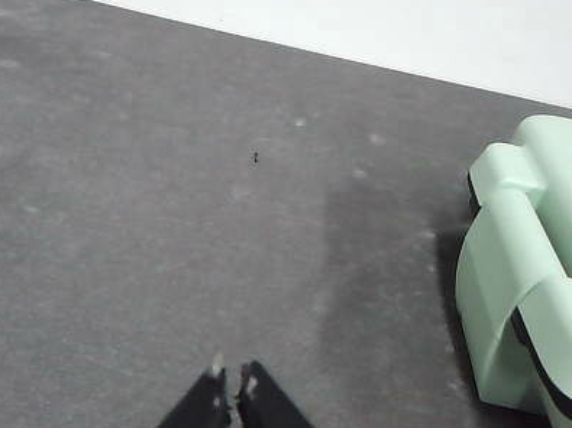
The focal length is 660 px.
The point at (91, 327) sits 29.3 cm from the camera.
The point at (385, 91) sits 64.9 cm from the camera.
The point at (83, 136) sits 44.4 cm from the camera.
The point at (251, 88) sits 58.4 cm from the camera.
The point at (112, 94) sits 51.3 cm from the camera.
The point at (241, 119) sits 52.3 cm from the camera.
